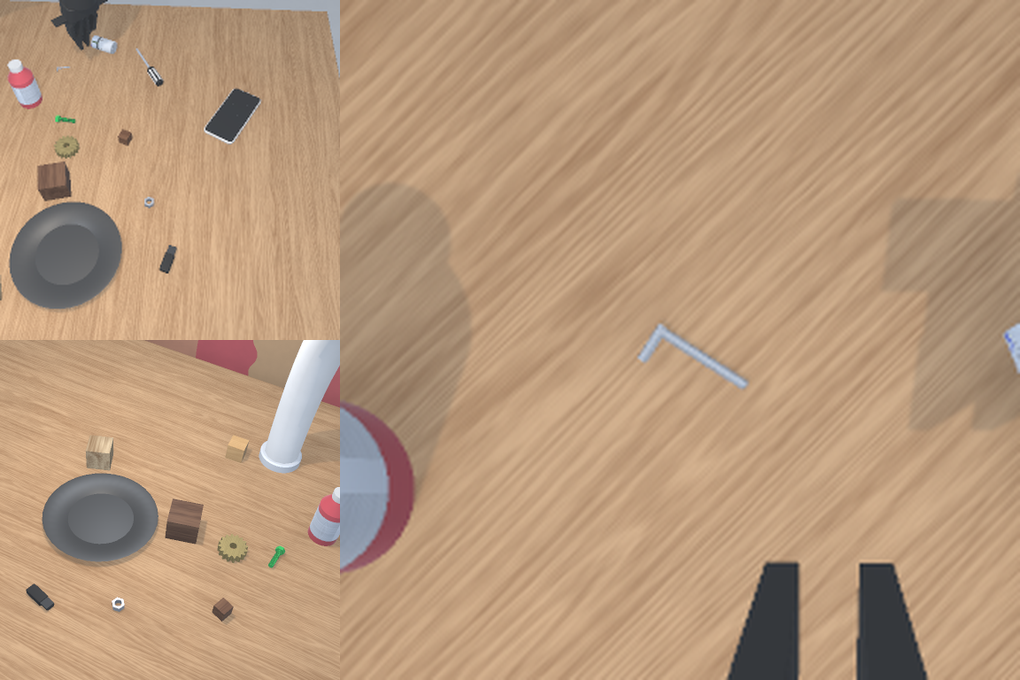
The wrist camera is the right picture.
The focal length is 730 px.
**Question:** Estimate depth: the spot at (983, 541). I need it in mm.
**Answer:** That's 223 millimetres.

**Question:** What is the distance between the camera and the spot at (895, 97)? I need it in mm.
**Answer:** 258 millimetres from the camera.

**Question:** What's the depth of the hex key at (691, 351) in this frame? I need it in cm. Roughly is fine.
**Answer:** Its depth is about 25 centimetres.

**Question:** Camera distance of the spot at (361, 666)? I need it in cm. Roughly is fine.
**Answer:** The spot at (361, 666) sits about 25 centimetres away.

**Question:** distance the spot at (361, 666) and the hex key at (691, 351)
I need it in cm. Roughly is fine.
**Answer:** roughly 15 centimetres

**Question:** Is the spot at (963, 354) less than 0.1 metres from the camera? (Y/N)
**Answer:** N

